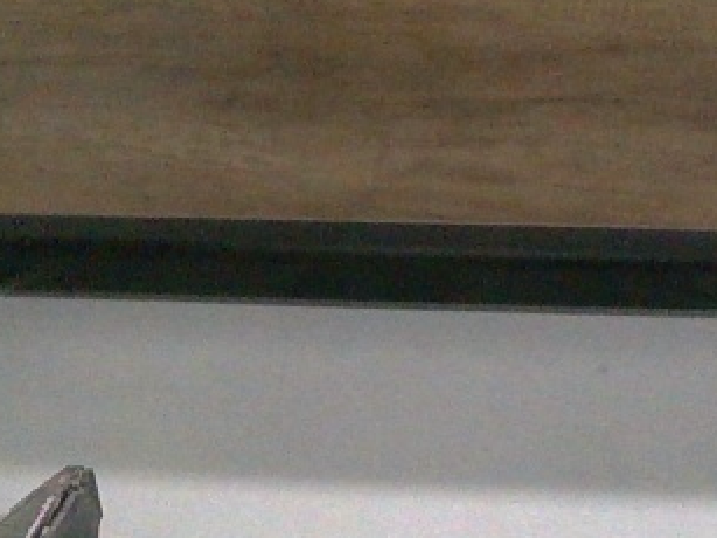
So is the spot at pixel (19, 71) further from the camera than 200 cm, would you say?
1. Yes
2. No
2
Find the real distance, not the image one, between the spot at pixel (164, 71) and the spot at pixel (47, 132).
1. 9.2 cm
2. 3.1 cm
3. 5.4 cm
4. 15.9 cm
4
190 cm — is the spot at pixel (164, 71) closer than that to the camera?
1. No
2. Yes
2
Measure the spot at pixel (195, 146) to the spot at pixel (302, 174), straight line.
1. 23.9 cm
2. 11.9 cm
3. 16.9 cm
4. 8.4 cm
2
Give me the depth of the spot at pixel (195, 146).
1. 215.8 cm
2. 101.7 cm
2
